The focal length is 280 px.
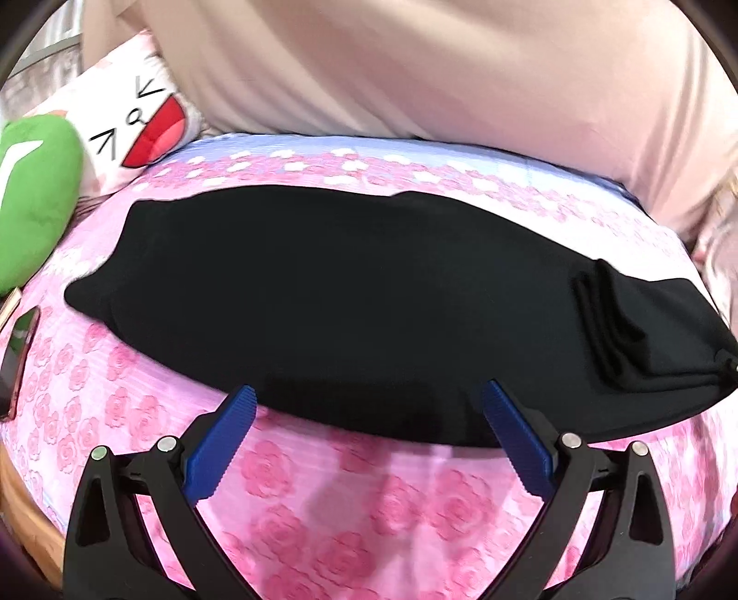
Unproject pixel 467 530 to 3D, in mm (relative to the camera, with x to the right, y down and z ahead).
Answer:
(52, 120, 105)

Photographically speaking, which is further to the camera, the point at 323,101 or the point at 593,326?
the point at 323,101

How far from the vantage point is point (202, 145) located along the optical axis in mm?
490

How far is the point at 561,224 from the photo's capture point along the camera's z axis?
1.030 feet

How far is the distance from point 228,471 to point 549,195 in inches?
20.43

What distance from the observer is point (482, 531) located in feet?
0.340

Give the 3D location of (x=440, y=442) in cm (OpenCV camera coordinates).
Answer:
(4.0, 7.8, 13.8)

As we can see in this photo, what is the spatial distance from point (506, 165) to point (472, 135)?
82 mm

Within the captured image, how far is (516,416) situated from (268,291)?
0.532 feet

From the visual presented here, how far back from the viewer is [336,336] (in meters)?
0.167

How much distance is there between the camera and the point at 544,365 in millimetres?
158

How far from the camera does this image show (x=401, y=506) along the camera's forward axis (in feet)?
0.383

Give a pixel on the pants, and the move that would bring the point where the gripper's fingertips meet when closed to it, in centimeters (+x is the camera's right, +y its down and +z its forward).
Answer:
[351, 300], offset (-1.0, -3.4, 5.2)

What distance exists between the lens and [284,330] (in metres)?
0.168

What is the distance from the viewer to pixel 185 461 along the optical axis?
0.194 ft

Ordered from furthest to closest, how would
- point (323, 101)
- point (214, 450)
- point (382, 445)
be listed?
1. point (323, 101)
2. point (382, 445)
3. point (214, 450)

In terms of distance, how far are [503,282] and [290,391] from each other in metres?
0.165

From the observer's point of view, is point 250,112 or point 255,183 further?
point 250,112
